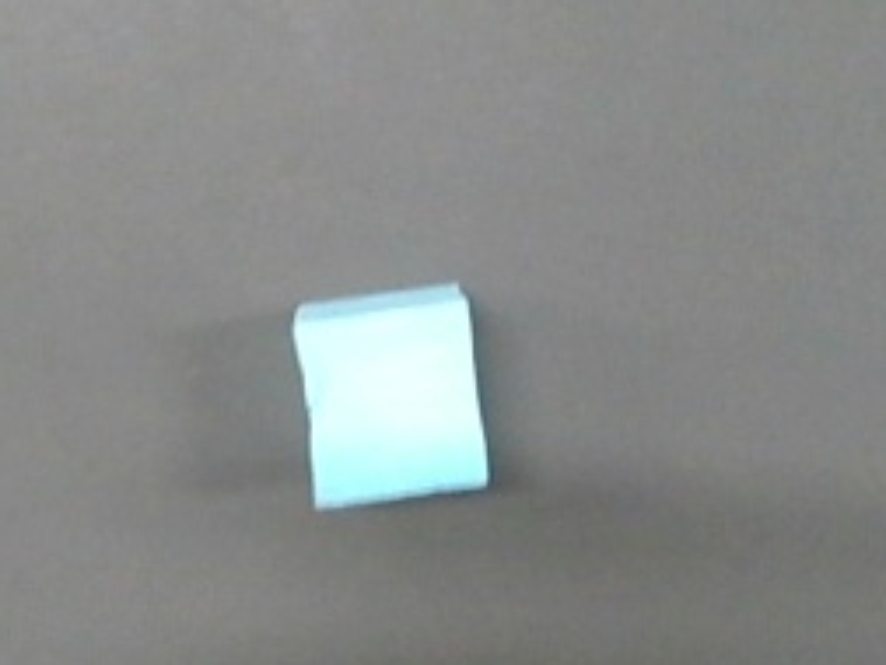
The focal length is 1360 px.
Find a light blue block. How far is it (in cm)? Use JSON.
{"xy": [390, 383], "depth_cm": 45.1}
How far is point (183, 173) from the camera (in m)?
0.489
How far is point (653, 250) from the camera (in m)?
0.493
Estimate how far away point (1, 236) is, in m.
0.494
